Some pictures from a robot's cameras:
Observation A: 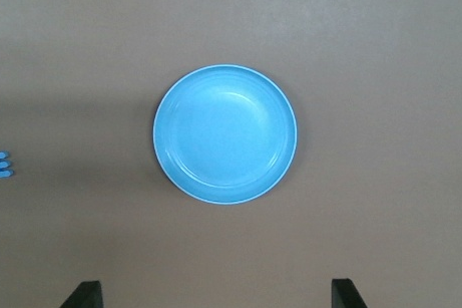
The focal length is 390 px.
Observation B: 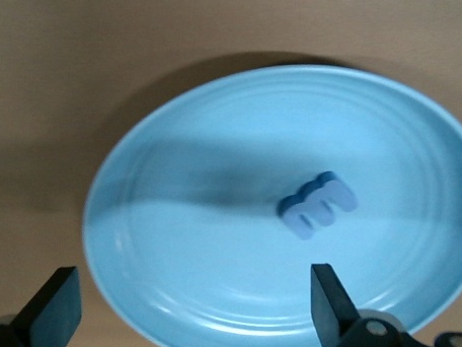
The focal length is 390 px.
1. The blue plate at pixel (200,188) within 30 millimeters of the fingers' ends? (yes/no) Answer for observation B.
no
